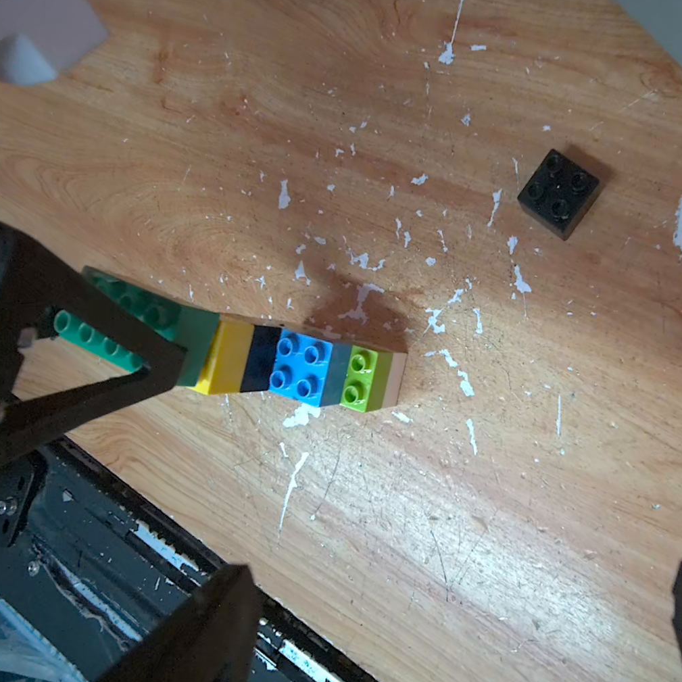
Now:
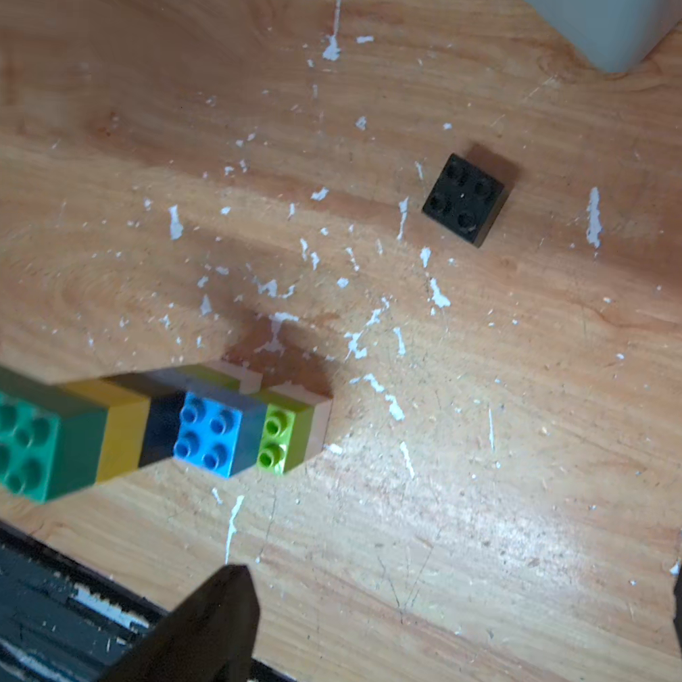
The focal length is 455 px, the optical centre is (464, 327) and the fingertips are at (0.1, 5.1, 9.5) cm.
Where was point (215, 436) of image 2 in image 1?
[308, 365]
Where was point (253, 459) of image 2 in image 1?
[339, 395]
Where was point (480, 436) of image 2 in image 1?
[547, 422]
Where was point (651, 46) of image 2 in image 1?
out of view
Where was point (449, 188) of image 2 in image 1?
[546, 178]
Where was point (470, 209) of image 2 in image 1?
[565, 199]
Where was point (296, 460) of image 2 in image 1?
[373, 408]
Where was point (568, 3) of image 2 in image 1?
out of view
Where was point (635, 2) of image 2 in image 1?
out of view
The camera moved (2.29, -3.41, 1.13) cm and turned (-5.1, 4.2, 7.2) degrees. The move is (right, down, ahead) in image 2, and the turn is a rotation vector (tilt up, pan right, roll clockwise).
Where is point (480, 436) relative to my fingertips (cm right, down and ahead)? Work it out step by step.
In image 1: (547, 422)
Lens distortion: small
Without the rotation = (547, 422) rotated by (5.1, -4.2, -7.2) degrees = (521, 371)
Shift in y = 371 - 436 = -65 px
Pixels from centre = 371 - 327 = 44 px
Depth = (focal length * move down - pixels from centre * move ahead) / shift = (455 * (-3.41) - 44 * 1.13) / (-65) = (-1551.55 - 49.72) / (-65) = -1601.27 / (-65) = 24.6 cm
Right of the camera: about 0.9 cm
Down from the camera: about 5.5 cm
Offset = (right, down, depth) - fingertips = (0.9, 5.5, 24.6) - (0.1, 5.1, 9.5) = (0.8, 0.4, 15.1) cm
Is that point where the fingertips would close? no
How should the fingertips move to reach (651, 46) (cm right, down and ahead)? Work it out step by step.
In image 1: out of view, so can't triangulate
Depth: about 20.0 cm
Right of the camera: about 8.3 cm
Down from the camera: about -11.5 cm
Offset = (right, down, depth) - fingertips = (8.3, -11.5, 20.0) - (0.1, 5.1, 9.5) = (8.2, -16.6, 10.5) cm
Is that point where the fingertips would close? no
